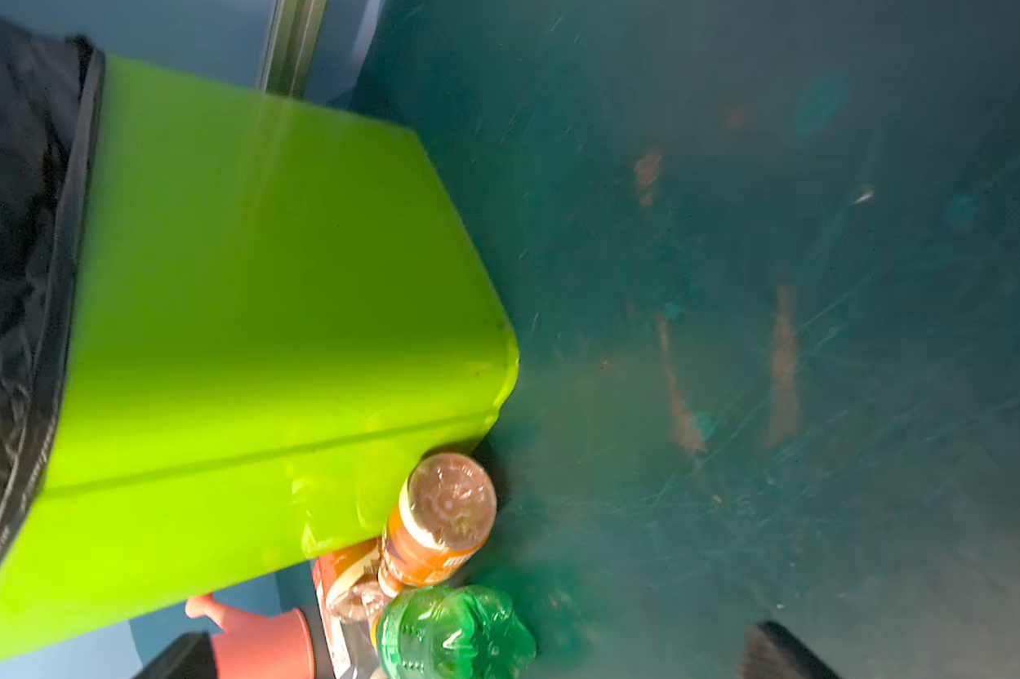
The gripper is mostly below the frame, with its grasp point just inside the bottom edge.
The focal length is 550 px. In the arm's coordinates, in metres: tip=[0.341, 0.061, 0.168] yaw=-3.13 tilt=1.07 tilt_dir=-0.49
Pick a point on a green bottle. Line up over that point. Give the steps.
Green bottle: pixel (459, 646)
Where the gripper would land: (863, 498)
Error right in the image ~ -0.172 m
Error up in the image ~ -0.113 m
Image right, in the arm's axes = (cos(yaw), sin(yaw)) = (cos(-3.13), sin(-3.13)) = (-1.000, -0.012)
Image up, in the arm's axes = (-sin(yaw), cos(yaw)) = (0.012, -1.000)
Move = error right * image right + error up * image up = -0.172 * (-1.000, -0.012) + (-0.113) * (0.012, -1.000) = (0.171, 0.115) m
Target = tip + move = (0.341, 0.061) + (0.171, 0.115) = (0.512, 0.176) m
Distance to move = sqrt(0.171**2 + 0.115**2) = 0.206 m
Already lined up (within 0.02 m)? 0.206 >= 0.02, so no
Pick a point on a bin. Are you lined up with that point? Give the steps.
Bin: pixel (296, 340)
Where the gripper would land: (863, 498)
Error right in the image ~ -0.173 m
Error up in the image ~ 0.046 m
Image right, in the arm's axes = (cos(yaw), sin(yaw)) = (cos(-3.13), sin(-3.13)) = (-1.000, -0.012)
Image up, in the arm's axes = (-sin(yaw), cos(yaw)) = (0.012, -1.000)
Move = error right * image right + error up * image up = -0.173 * (-1.000, -0.012) + 0.046 * (0.012, -1.000) = (0.174, -0.044) m
Target = tip + move = (0.341, 0.061) + (0.174, -0.044) = (0.515, 0.017) m
Distance to move = sqrt(0.174**2 + (-0.044)**2) = 0.179 m
Lined up (within 0.02 m)? 0.179 >= 0.02, so no
